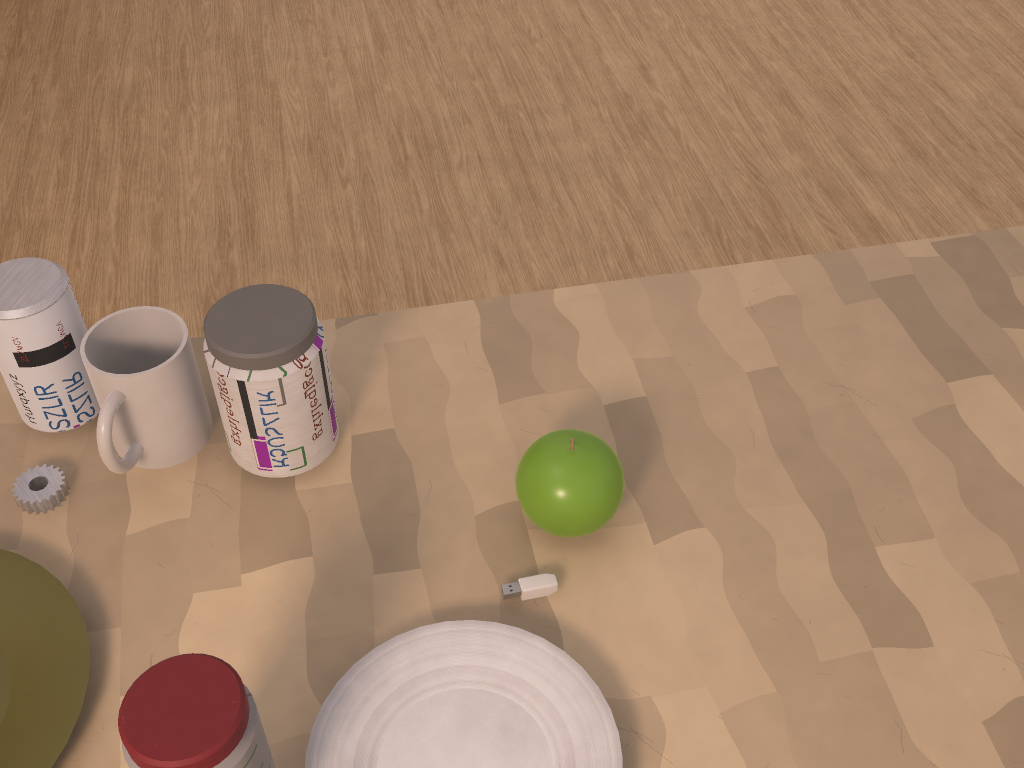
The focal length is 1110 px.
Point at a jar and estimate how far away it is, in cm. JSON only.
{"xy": [271, 379], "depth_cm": 73.0}
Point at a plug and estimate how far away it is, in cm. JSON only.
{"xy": [530, 587], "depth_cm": 72.5}
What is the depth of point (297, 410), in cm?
75.8
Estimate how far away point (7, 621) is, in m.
0.71
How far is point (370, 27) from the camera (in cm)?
300.8
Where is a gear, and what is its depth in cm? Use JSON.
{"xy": [44, 496], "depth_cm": 77.6}
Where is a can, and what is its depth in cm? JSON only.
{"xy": [44, 346], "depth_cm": 77.4}
